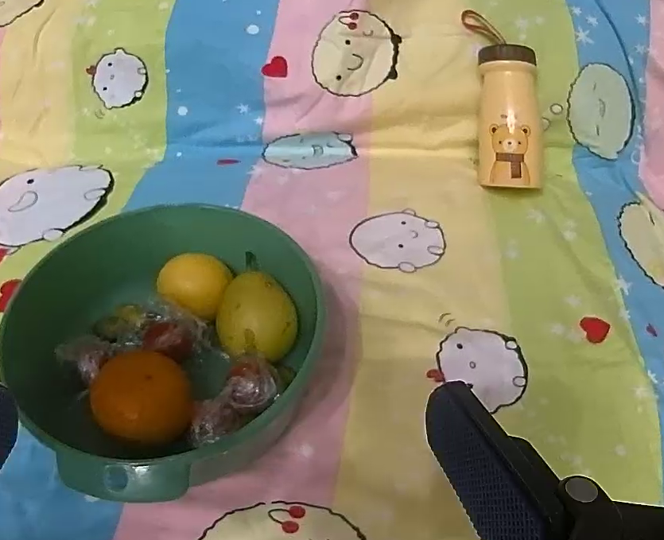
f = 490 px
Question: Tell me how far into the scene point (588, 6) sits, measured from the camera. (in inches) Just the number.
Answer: 18.4

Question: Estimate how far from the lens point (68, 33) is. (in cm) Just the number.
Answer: 48.7

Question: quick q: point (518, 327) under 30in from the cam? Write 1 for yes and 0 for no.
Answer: 1

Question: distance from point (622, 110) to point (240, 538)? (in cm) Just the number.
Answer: 58.2

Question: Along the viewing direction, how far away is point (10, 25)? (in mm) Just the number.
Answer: 488

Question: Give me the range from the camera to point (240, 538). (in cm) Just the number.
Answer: 25.1

